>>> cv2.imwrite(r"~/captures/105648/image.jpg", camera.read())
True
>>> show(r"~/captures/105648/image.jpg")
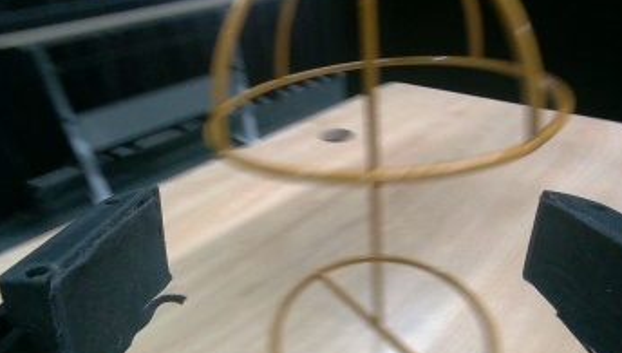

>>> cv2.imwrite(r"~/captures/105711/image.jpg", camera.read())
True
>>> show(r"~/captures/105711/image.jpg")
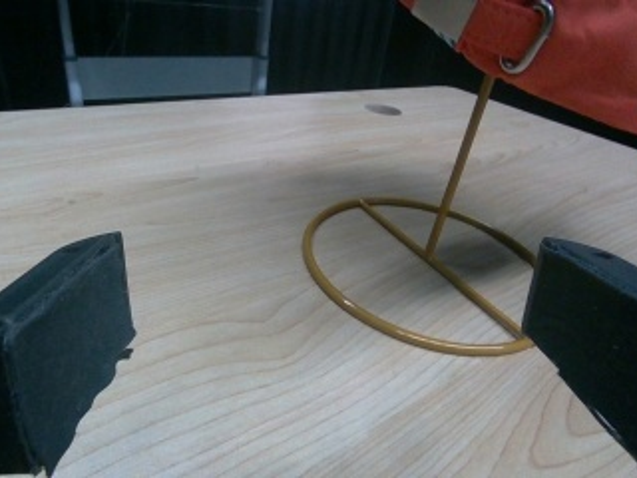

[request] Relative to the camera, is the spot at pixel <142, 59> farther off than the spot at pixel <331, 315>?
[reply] Yes
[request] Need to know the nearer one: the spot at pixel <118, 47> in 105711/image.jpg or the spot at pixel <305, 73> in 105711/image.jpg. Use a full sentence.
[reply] Depth-wise, of the spot at pixel <118, 47> in 105711/image.jpg and the spot at pixel <305, 73> in 105711/image.jpg, the nearer is the spot at pixel <118, 47> in 105711/image.jpg.
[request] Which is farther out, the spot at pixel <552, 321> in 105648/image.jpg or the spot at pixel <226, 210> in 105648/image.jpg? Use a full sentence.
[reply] Ranking the spot at pixel <552, 321> in 105648/image.jpg and the spot at pixel <226, 210> in 105648/image.jpg by depth, the farther comes out as the spot at pixel <226, 210> in 105648/image.jpg.
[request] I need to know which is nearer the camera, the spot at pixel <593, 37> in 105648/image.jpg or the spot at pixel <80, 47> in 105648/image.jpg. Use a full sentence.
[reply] Of the spot at pixel <593, 37> in 105648/image.jpg and the spot at pixel <80, 47> in 105648/image.jpg, the lower depth value goes to the spot at pixel <593, 37> in 105648/image.jpg.
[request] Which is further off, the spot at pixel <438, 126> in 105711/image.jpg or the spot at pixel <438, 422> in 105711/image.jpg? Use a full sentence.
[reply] As for the spot at pixel <438, 126> in 105711/image.jpg and the spot at pixel <438, 422> in 105711/image.jpg, the farther away is the spot at pixel <438, 126> in 105711/image.jpg.
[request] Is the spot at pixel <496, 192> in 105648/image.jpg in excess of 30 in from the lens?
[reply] No
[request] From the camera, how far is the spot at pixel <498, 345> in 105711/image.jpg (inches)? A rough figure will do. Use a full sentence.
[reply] The camera is separated from the spot at pixel <498, 345> in 105711/image.jpg by 9 in.
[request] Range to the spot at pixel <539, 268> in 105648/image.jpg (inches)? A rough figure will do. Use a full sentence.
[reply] Looking through the camera, the spot at pixel <539, 268> in 105648/image.jpg is about 3 in away.
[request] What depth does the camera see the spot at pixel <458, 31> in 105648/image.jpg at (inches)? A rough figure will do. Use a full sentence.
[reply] The distance from the camera to the spot at pixel <458, 31> in 105648/image.jpg comes out to 59 in.
